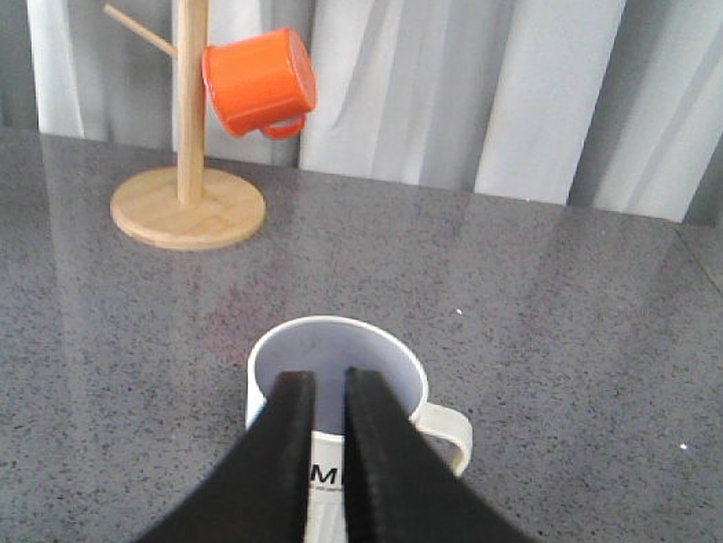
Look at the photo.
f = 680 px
- pixel (536, 316) distance to camera: 0.547 m
- camera depth of pixel (310, 429): 0.094 m
- depth difference (pixel (156, 393) farther than pixel (194, 506)): 0.344 m
- pixel (672, 299) compared to pixel (714, 534), nearer: pixel (714, 534)
- pixel (362, 228) distance to camera: 0.618 m
